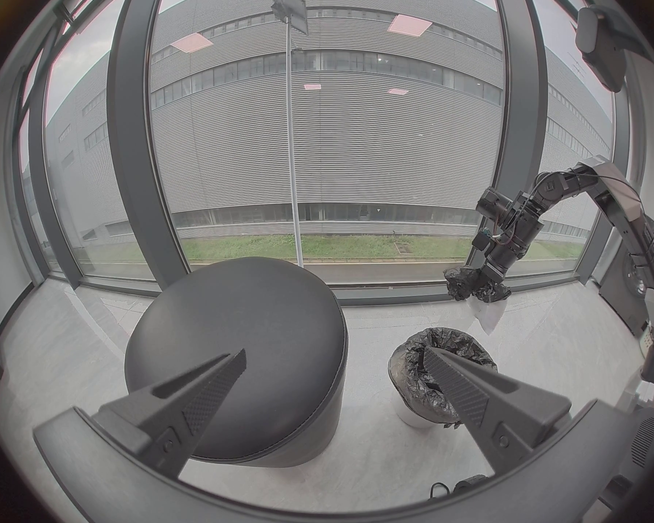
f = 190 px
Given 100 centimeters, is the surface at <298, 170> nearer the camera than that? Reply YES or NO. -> YES
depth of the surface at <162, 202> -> 55.8 centimeters
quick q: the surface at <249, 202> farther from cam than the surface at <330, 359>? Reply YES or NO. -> YES
